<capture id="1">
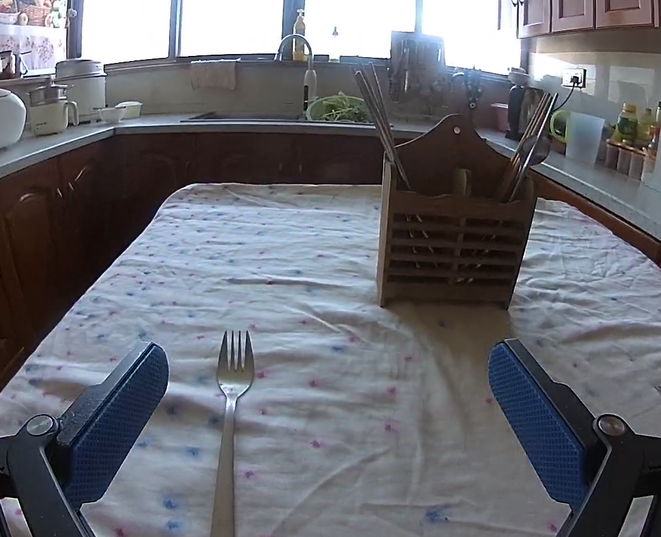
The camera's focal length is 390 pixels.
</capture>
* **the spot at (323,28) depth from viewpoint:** 171.7 centimeters.
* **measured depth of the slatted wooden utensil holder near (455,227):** 34.5 centimeters.
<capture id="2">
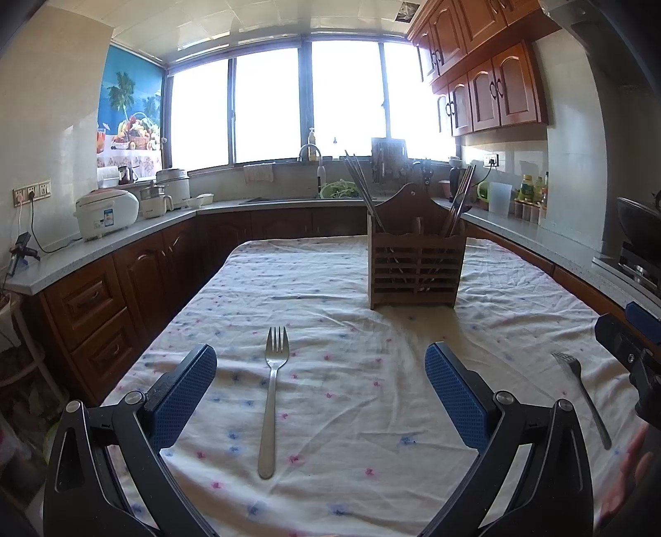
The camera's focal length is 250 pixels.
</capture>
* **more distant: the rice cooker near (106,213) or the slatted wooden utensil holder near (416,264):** The rice cooker.
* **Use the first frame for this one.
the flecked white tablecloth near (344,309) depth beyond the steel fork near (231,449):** 14.9 centimeters.
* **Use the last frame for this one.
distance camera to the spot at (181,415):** 7.0 centimeters.
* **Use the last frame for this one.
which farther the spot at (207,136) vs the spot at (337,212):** The spot at (207,136).
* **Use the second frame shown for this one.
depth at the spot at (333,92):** 173.1 centimeters.
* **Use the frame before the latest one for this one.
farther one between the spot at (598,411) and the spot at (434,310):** The spot at (434,310).
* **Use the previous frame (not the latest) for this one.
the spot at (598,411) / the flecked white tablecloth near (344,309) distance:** 24.6 centimeters.
